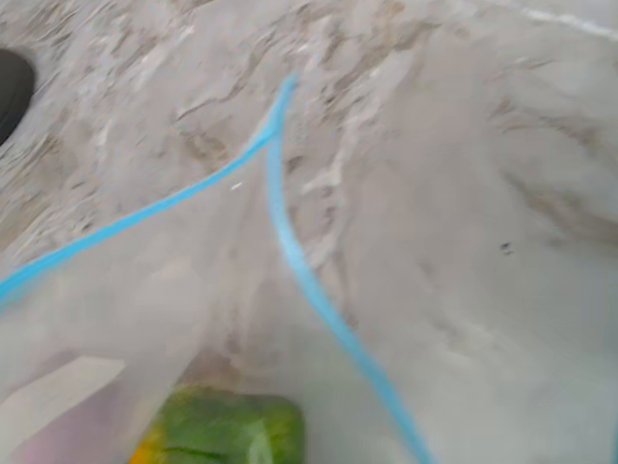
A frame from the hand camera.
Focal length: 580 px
(1) How far does point [219, 164] lie from the point of view of this shot? In cm, please.
Solution: approx. 38.8 cm
(2) depth from camera for point [121, 159]
In cm, please.
Solution: approx. 42.8 cm
(3) Now find how far point [8, 201] is from point [425, 55]. In cm, please.
Solution: approx. 33.5 cm
(4) Distance of point [8, 201] from camera < 100 cm?
Solution: yes
(5) Which is the far one, point [425, 55] or point [124, 163]?
Solution: point [124, 163]
(6) distance camera point [388, 45]
In cm, please.
Solution: approx. 36.9 cm
(7) Please verify whether the lens is less than 59 cm from point [561, 127].
Solution: yes
